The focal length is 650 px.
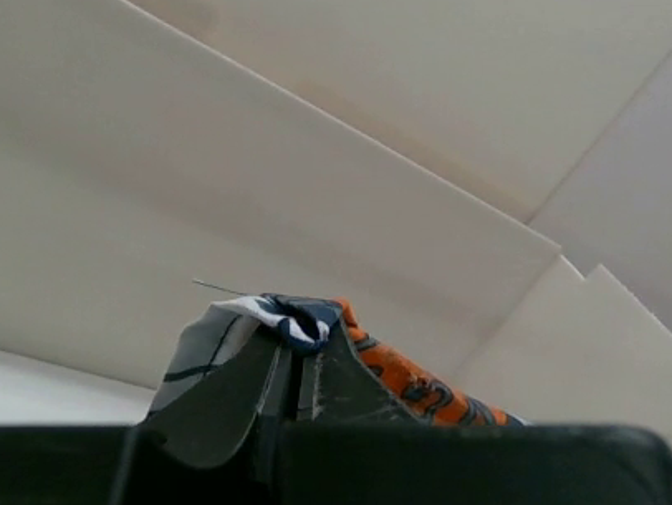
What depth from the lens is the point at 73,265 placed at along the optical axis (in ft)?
2.936

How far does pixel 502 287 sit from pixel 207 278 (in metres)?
0.514

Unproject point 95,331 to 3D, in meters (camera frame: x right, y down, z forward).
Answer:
(-0.358, 0.117, 0.968)

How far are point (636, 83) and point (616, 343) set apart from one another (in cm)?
40.3

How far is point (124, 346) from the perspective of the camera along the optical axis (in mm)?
1000

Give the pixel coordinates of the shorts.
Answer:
(384,370)

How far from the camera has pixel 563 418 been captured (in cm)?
105.2

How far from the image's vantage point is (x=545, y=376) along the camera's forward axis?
3.607 ft

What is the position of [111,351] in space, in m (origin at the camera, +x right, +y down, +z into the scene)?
(-0.343, 0.151, 0.998)

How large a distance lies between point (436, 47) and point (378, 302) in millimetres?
419

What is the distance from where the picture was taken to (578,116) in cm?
100.6

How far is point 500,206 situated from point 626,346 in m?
0.290

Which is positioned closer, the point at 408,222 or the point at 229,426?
the point at 229,426

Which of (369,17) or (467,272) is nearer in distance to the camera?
(369,17)

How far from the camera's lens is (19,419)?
0.883 m

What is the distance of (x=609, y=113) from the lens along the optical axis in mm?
1019

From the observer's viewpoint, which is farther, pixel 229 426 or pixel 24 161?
pixel 24 161

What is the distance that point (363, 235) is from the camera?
3.284 feet
